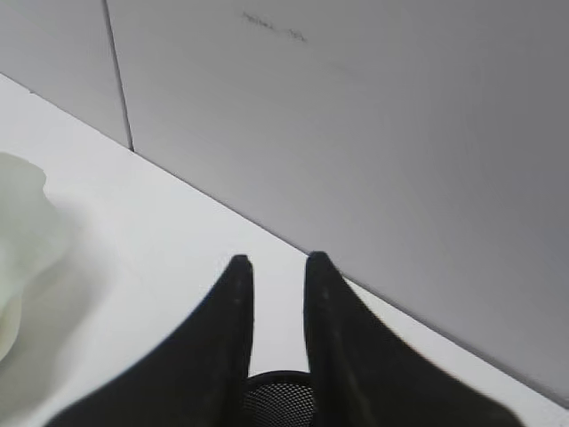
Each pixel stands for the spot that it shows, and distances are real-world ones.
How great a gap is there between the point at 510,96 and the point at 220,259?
0.205 meters

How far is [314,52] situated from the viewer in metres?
0.227

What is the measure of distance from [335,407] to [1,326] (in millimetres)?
244

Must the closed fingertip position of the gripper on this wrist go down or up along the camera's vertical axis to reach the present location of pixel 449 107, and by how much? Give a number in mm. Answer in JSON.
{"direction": "up", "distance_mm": 67}

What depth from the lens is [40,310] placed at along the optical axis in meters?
0.267

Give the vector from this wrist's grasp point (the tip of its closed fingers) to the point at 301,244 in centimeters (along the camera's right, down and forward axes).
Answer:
(1.3, 1.0, 20.5)

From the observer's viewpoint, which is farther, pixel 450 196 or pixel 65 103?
pixel 65 103

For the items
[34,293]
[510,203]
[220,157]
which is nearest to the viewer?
[510,203]

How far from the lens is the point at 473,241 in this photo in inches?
9.41

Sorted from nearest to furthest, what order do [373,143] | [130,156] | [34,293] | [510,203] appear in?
[510,203], [373,143], [34,293], [130,156]

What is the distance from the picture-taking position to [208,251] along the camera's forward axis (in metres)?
0.309

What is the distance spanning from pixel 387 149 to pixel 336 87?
0.043 metres

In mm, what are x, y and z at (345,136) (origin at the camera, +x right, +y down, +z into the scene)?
(34, -34, 248)

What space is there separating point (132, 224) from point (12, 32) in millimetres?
234

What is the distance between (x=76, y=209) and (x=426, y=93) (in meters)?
0.260

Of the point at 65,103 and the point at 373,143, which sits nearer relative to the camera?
the point at 373,143

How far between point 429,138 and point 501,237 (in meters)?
0.065

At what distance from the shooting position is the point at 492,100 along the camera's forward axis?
0.190 meters

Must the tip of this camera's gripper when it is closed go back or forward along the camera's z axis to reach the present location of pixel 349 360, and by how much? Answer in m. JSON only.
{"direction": "back", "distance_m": 0.050}

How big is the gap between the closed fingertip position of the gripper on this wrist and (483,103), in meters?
0.131

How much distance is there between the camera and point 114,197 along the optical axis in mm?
338

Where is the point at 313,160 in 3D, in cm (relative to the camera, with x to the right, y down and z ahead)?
(1.7, -2.3, 27.3)

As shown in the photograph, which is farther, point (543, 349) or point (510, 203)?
point (543, 349)

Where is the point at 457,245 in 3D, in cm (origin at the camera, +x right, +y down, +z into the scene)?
(9.7, 2.8, 24.7)

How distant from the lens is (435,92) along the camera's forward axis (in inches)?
7.96

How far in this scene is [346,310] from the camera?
88mm

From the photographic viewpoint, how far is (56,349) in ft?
0.816
